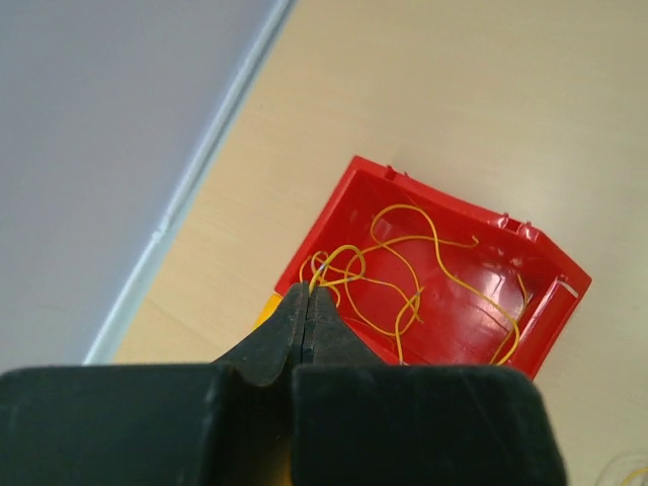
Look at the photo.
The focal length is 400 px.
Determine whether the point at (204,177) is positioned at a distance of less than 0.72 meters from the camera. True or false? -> True.
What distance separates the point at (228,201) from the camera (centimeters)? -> Close to 43.4 centimeters.
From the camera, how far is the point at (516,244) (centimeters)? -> Roughly 25.4 centimeters.
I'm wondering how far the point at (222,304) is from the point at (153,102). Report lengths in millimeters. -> Straight line: 218 millimeters.
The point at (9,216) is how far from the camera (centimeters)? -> Roughly 33.6 centimeters from the viewpoint.
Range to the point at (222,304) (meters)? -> Roughly 0.402 meters from the viewpoint.
